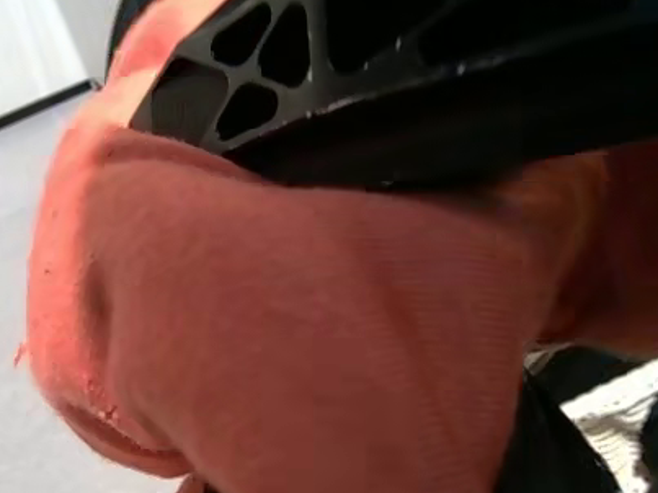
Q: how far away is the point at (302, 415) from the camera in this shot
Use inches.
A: 2.4
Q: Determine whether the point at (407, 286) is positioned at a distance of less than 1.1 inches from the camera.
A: no
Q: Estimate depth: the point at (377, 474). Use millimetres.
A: 61
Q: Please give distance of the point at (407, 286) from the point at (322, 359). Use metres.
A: 0.012
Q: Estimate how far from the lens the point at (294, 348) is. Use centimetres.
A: 6.4
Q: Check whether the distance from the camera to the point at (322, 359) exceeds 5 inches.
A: no
